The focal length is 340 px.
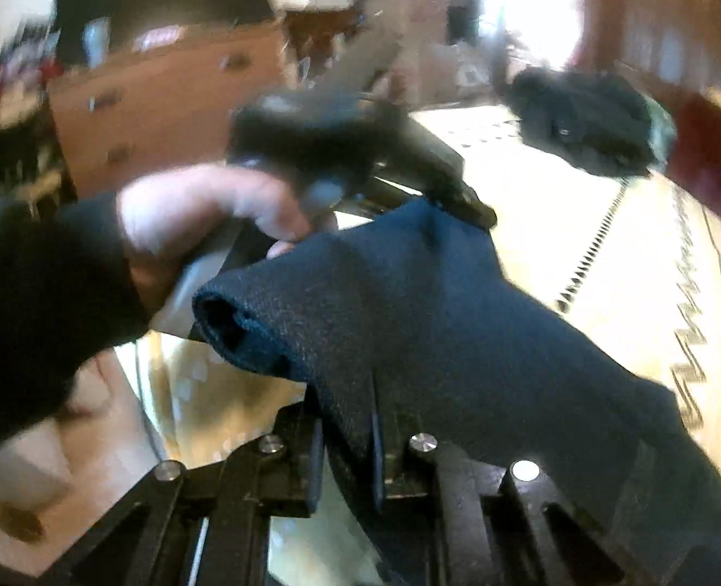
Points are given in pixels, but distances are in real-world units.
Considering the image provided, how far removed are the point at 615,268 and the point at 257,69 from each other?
1251mm

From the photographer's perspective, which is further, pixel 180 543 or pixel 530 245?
pixel 530 245

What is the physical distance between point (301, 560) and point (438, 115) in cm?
95.9

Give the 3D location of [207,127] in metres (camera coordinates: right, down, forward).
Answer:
(-0.535, -0.595, 0.995)

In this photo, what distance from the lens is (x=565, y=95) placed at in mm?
648

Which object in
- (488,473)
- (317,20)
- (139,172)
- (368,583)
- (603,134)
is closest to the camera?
(488,473)

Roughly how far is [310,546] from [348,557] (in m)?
0.025

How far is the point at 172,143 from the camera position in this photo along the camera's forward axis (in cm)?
93.4

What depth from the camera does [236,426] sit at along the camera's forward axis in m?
0.225

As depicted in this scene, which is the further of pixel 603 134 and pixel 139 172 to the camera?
pixel 139 172

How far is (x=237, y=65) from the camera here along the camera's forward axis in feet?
3.083

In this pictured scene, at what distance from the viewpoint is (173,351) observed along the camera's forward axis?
0.271 meters

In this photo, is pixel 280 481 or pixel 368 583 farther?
pixel 368 583

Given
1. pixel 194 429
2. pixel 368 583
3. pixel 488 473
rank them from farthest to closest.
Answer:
1. pixel 194 429
2. pixel 368 583
3. pixel 488 473

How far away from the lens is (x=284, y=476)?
6.8cm

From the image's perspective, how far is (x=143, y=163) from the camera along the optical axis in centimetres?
89.0

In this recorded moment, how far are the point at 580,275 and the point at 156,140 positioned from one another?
1.199 meters

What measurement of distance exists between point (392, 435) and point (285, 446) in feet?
0.090

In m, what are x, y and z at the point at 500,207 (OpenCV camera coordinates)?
(0.214, -0.130, 0.467)

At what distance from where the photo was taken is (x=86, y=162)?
2.428ft

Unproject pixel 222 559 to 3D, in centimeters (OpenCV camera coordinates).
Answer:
(-2.3, 4.6, 4.0)

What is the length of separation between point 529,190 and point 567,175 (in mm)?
202

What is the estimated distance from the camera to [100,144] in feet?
2.453
